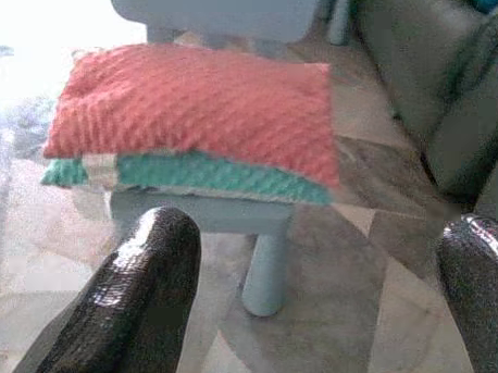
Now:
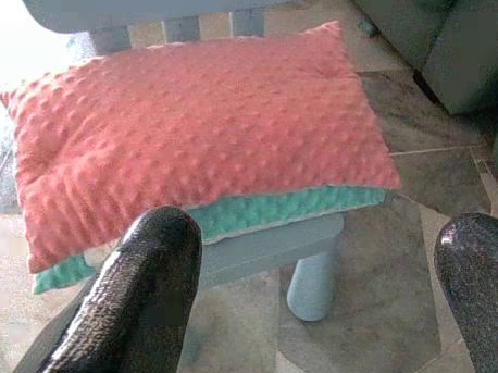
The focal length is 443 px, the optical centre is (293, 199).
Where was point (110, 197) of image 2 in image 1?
[114, 120]
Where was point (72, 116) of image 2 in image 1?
[110, 68]
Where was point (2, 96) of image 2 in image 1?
[73, 52]
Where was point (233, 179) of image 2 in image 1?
[203, 135]
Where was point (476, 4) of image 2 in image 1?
[471, 99]
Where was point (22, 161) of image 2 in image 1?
[67, 86]
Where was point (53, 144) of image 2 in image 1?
[91, 82]
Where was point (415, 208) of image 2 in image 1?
[385, 258]
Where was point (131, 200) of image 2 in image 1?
[127, 127]
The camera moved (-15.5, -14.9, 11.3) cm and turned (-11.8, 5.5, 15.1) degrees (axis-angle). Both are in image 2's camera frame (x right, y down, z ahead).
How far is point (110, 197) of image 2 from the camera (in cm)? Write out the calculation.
In image 1: (114, 120)
Lens distortion: small
Corrected for the turn = (114, 120) rotated by (11.8, -5.5, -15.1) degrees = (23, 77)
Shift in y = 77 − 197 = -120 px
Pixels from centre = 77 − 199 = -122 px
Depth = (focal length × move down − pixels from centre × move ahead) ÷ shift = (443 × (-14.9) − (-122) × 11.3) ÷ (-120) = (-6600.7 − (-1378.6)) ÷ (-120) = -5222.1 ÷ (-120) = 43.5 cm
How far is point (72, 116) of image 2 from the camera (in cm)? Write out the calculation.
In image 1: (110, 68)
Lens distortion: small
Corrected for the turn = (110, 68) rotated by (11.8, -5.5, -15.1) degrees = (-4, 20)
Shift in y = 20 − 116 = -96 px
Pixels from centre = 20 − 199 = -179 px
Depth = (focal length × move down − pixels from centre × move ahead) ÷ shift = (443 × (-14.9) − (-179) × 11.3) ÷ (-96) = (-6600.7 − (-2022.7)) ÷ (-96) = -4578 ÷ (-96) = 47.7 cm
